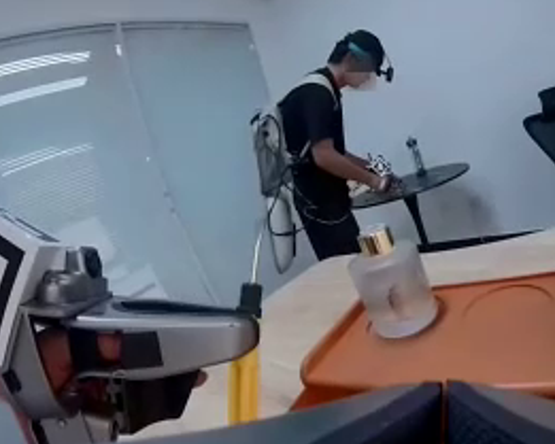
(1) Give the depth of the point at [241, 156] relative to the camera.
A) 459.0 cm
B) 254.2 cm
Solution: B
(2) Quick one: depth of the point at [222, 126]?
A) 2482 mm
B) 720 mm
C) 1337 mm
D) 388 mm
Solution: A
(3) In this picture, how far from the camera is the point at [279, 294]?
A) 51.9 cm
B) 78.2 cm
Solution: B
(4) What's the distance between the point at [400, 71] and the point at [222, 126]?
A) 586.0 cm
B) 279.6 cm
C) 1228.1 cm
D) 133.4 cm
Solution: D
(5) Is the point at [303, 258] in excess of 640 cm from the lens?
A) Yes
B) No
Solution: B
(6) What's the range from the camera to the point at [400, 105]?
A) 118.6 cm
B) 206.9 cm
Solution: B
